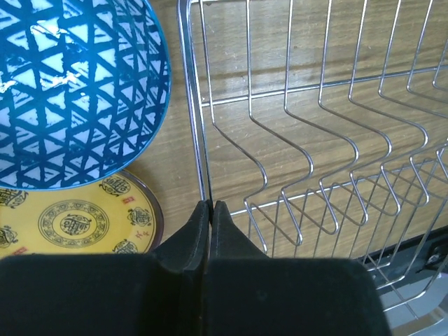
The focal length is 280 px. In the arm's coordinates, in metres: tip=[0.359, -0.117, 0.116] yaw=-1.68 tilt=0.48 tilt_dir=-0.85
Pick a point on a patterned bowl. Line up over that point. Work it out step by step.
Patterned bowl: at (86, 70)
Spot straight below the gripper: (178, 137)
Offset right in the image ≈ -0.055 m
Offset up in the image ≈ 0.062 m
Image right, in the arm's axes = (cos(yaw), sin(yaw)) = (cos(-1.68), sin(-1.68)) = (-0.109, -0.994)
Image up, in the arm's axes = (-sin(yaw), cos(yaw)) = (0.994, -0.109)
Move = offset right × image right + offset up × image up = -0.055 × (-0.109, -0.994) + 0.062 × (0.994, -0.109) = (0.068, 0.048) m
Target = tip + move = (0.359, -0.117) + (0.068, 0.048) = (0.427, -0.069) m
Length of the move = √(0.068² + 0.048²) = 0.083 m
Already lined up (within 0.02 m)? 0.083 ≥ 0.02, so no
